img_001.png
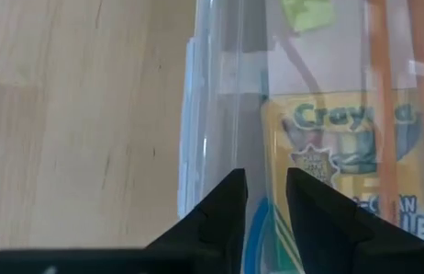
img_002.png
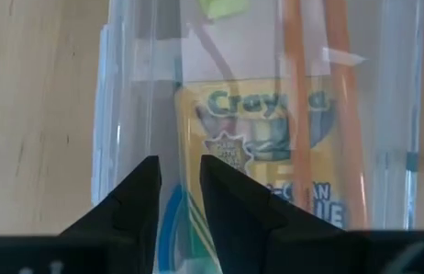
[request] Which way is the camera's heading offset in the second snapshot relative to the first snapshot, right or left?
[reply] right
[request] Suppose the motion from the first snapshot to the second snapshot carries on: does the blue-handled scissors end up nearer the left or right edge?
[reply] left
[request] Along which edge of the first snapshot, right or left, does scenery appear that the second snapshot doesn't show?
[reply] left
